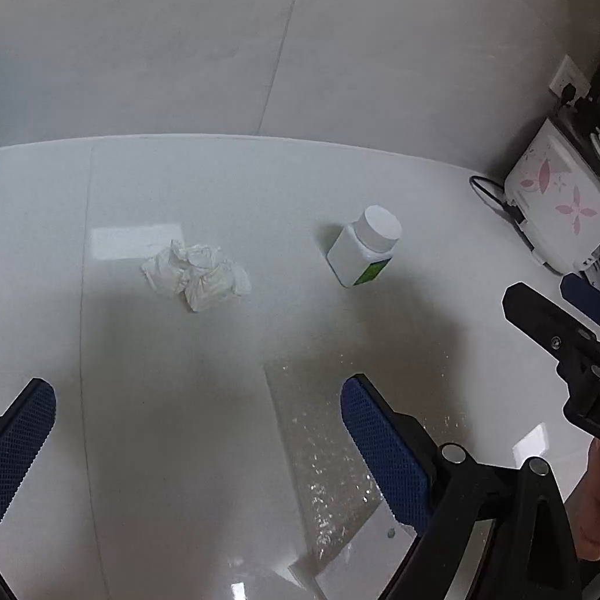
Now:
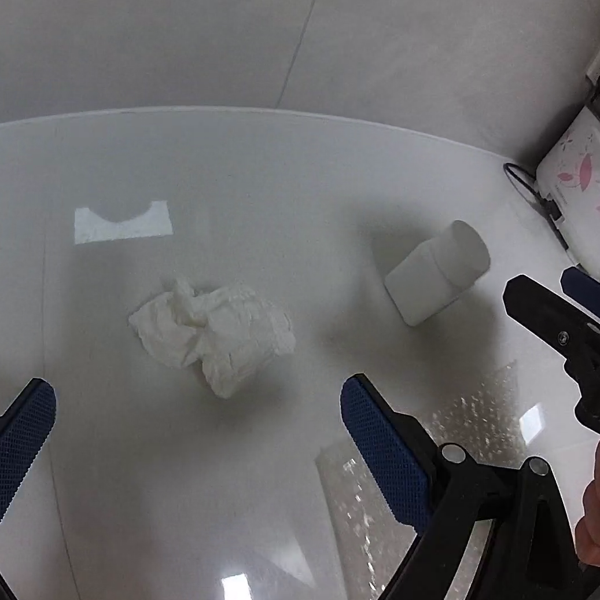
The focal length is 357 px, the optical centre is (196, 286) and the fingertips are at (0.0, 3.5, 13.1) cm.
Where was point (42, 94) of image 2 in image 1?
[83, 120]
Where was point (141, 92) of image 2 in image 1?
[154, 122]
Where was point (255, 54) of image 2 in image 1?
[238, 92]
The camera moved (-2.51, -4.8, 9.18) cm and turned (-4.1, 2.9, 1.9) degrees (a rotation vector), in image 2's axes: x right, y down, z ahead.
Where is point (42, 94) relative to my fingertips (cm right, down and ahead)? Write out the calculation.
Same point in image 1: (83, 120)
Lens distortion: too large to triangulate
Depth by eye ≈ 23.1 cm
Right of the camera ≈ -12.0 cm
Down from the camera ≈ -15.1 cm
Offset = (right, down, depth) - fingertips = (-12.0, -15.1, 23.1) - (0.0, 3.5, 13.1) = (-12.0, -18.6, 10.0) cm
Between the fingers? no
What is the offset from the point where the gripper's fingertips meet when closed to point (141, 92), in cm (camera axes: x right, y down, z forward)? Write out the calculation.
Same point in image 1: (154, 122)
Lens distortion: too large to triangulate
Depth by eye ≈ 25.5 cm
Right of the camera ≈ -4.4 cm
Down from the camera ≈ -15.7 cm
Offset = (right, down, depth) - fingertips = (-4.4, -15.7, 25.5) - (0.0, 3.5, 13.1) = (-4.4, -19.2, 12.4) cm
Between the fingers? no
